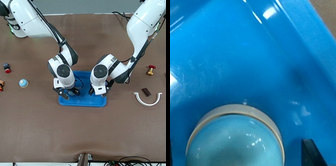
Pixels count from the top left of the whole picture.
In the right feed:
Tell me how far into the scene the bell @ (236, 151) sits, measured from the camera. Tell me briefly. I'd say 0.125 metres.
How far off is the spot at (199, 106) from whoever took this picture? Tell me briefly. Roughly 0.154 metres.
Work out how far the spot at (298, 135) is from the camera's viewpoint. Tell me briefly. The camera is 0.158 metres from the spot at (298, 135).
What's the distance from my viewpoint to the spot at (334, 75)? Tell me briefly. 0.119 metres.
camera to the spot at (198, 114) distance pls
Tell me briefly. Roughly 0.156 metres from the viewpoint.
What's the camera's distance to the spot at (331, 67)? Tell me briefly. Around 0.118 metres.
